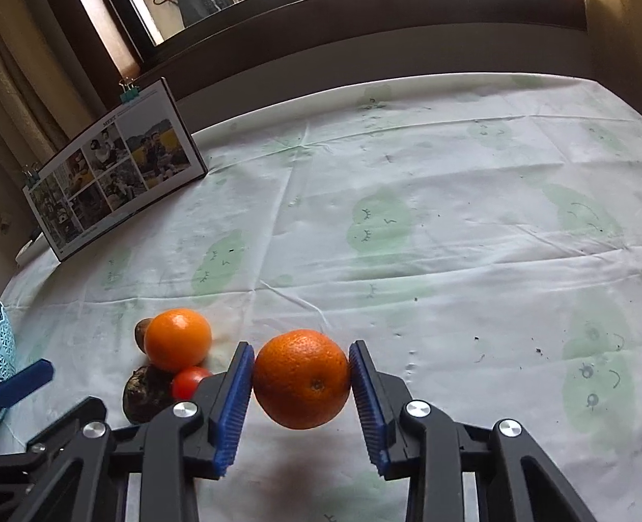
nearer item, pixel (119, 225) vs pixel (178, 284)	pixel (178, 284)
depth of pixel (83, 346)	8.7 inches
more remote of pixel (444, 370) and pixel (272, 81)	pixel (272, 81)
